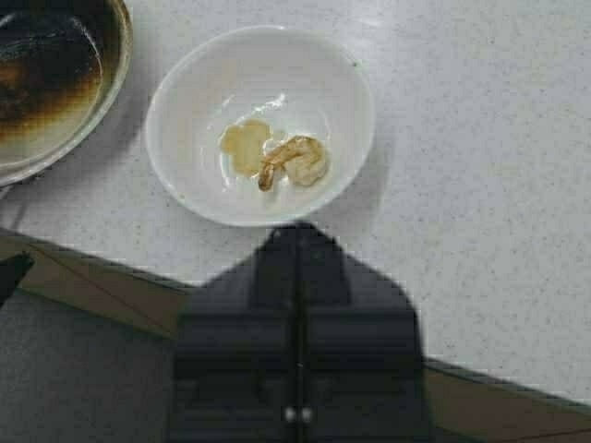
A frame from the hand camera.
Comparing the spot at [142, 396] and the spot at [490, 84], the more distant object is the spot at [142, 396].
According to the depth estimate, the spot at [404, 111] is 39.9 cm from the camera.
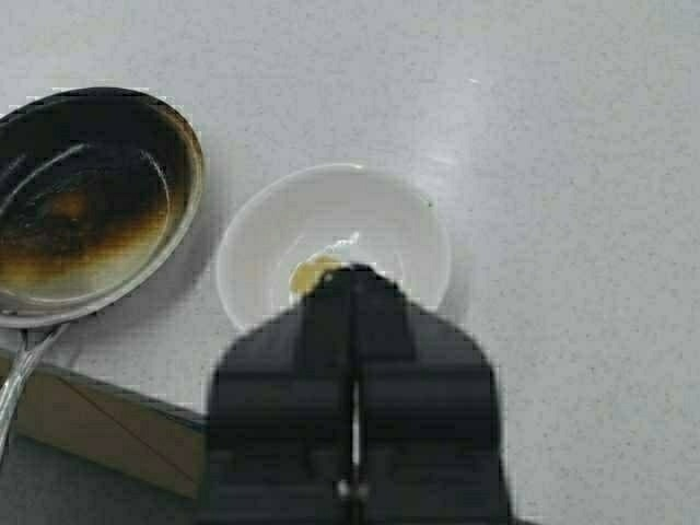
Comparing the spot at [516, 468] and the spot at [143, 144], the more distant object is the spot at [143, 144].
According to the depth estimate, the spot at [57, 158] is 51.7 cm from the camera.
